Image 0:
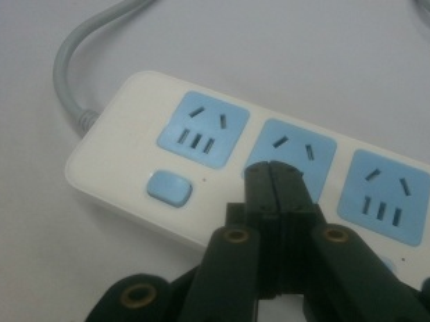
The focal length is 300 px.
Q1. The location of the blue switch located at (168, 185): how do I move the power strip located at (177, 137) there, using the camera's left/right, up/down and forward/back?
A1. Left: 0.1 cm, down: 2.1 cm, back: 1.1 cm.

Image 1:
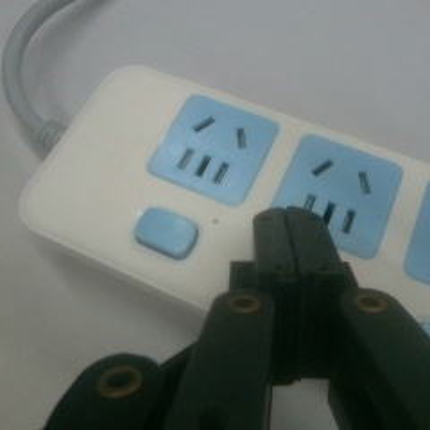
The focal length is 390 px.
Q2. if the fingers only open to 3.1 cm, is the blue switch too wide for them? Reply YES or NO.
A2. NO.

